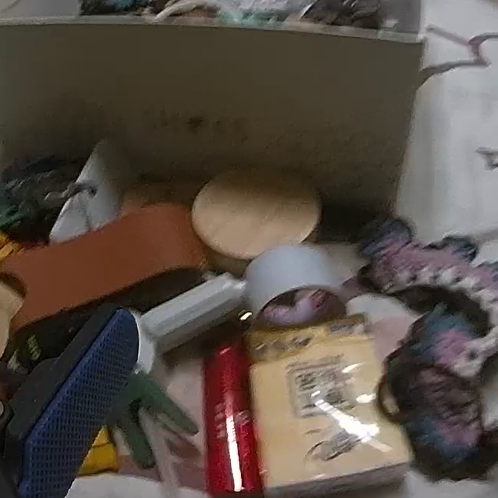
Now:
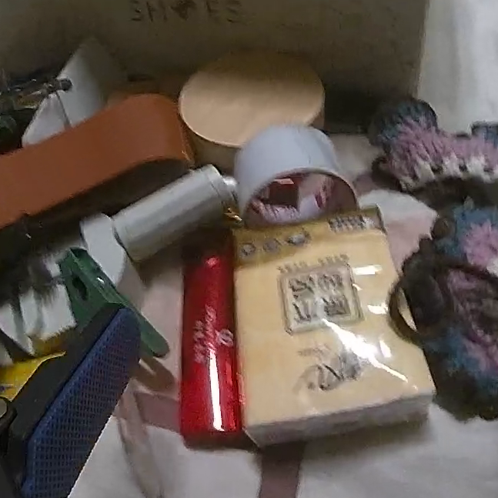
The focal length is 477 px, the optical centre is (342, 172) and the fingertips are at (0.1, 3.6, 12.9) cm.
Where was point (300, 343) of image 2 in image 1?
[306, 424]
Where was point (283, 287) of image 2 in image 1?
[291, 380]
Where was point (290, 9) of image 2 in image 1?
[290, 133]
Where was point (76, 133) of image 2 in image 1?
[101, 235]
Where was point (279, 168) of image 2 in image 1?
[283, 284]
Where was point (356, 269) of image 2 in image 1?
[349, 366]
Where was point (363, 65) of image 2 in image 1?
[352, 181]
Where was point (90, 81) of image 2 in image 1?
[106, 178]
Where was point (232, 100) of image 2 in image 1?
[240, 213]
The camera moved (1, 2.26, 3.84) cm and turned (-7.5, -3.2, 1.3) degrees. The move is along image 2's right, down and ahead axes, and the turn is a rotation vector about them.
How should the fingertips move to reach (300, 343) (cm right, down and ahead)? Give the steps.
In image 1: (306, 424)
Lens distortion: significant, but it mostly cancels in the depth
Without the rotation = (306, 424) rotated by (7.5, 3.2, -1.3) degrees = (339, 349)
Parallax in x = 339 - 300 = 39 px
Pixels from centre = 339 - 342 = -3 px
Depth = (focal length * move right - pixels from centre * move ahead) / parallax = (477 * 1 - (-3) * 3.84) / 39 = (477 - (-11.52)) / 39 = 488.52 / 39 = 12.5 cm
Right of the camera ≈ -1.2 cm
Down from the camera ≈ 4.7 cm
From the fingertips = (right, down, depth) - fingertips = (-1.2, 4.7, 12.5) - (0.1, 3.6, 12.9) = (-1.3, 1.1, -0.4) cm
Would the fingertips close on that exact spot? yes
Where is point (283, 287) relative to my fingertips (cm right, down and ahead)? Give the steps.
In image 1: (291, 380)
Lens distortion: significant, but it mostly cancels in the depth
Without the rotation = (291, 380) rotated by (7.5, 3.2, -1.3) degrees = (323, 309)
Parallax in x = 323 - 283 = 40 px
Pixels from centre = 323 - 342 = -19 px
Depth = (focal length * move right - pixels from centre * move ahead) / parallax = (477 * 1 - (-19) * 3.84) / 40 = (477 - (-72.96)) / 40 = 549.96 / 40 = 13.7 cm
Right of the camera = (x - centre x) * depth / focal length = (283 - 342) * 13.7 / 477 = -1.7 cm
Down from the camera = (y - centre y) * depth / focal length = (287 - 172) * 13.7 / 477 = 3.3 cm
From the fingertips = (right, down, depth) - fingertips = (-1.7, 3.3, 13.7) - (0.1, 3.6, 12.9) = (-1.8, -0.3, 0.8) cm
Would the fingertips close on that exact spot? maybe
